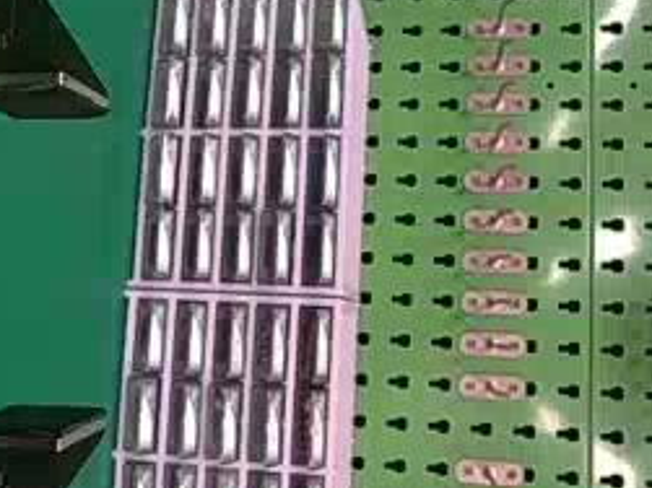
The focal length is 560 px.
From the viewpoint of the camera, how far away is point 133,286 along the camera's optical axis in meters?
0.57

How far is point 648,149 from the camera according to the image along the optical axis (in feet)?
2.14

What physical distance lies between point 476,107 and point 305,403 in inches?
16.33

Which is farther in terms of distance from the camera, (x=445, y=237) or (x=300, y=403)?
(x=445, y=237)

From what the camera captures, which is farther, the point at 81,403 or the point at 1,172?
the point at 81,403

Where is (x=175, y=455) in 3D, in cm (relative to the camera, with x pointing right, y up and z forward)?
(-14.6, -20.6, 54.5)

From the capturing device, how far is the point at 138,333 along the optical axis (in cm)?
57.1

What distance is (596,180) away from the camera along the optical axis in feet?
2.16

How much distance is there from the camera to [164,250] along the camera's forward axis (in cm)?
57.5

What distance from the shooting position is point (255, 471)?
53.4 cm

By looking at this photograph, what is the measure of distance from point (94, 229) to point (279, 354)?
204 mm

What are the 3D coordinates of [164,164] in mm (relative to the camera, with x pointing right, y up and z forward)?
(-163, 80, 580)

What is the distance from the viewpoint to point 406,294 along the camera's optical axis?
2.254ft

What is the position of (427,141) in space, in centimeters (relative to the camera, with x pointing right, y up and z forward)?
(12.7, 12.8, 70.0)

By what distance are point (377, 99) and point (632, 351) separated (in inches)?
16.99

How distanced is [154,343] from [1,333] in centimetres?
17.3

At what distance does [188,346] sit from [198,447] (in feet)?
0.32

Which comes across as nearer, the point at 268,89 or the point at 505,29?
the point at 268,89

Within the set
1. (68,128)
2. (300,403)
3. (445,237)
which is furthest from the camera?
(445,237)

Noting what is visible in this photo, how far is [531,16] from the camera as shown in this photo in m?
0.70

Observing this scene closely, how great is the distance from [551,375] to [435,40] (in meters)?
0.44

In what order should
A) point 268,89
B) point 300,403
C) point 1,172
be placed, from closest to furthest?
point 1,172
point 300,403
point 268,89

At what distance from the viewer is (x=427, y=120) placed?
70.4 centimetres
